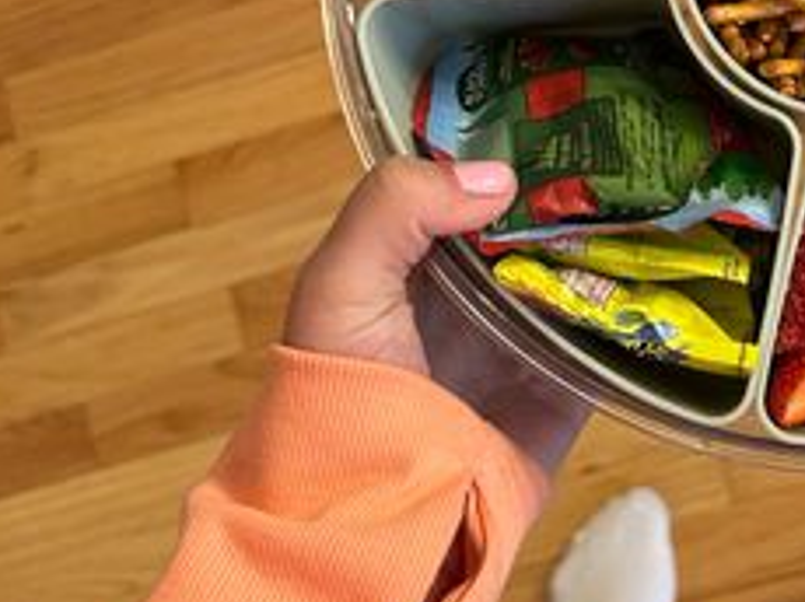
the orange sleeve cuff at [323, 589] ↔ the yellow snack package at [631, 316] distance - 11.9 cm
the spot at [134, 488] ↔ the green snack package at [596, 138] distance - 37.2 cm
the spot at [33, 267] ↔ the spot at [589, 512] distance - 24.6 cm
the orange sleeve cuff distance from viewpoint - 76.9 cm
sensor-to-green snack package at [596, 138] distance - 80.4 cm
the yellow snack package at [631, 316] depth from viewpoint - 80.8 cm
